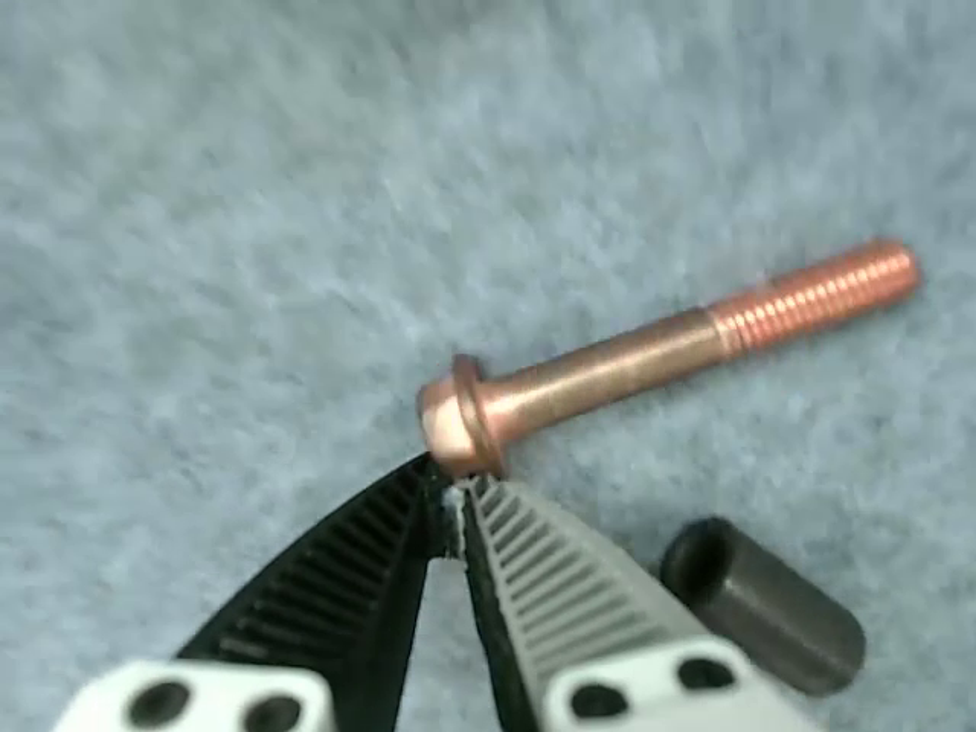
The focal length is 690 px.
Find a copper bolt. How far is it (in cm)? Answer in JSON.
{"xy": [641, 359], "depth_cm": 10.4}
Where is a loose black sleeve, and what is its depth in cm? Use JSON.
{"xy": [763, 603], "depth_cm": 11.7}
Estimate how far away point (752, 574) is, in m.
0.12
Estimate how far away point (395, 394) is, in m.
0.12
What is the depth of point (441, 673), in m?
0.14
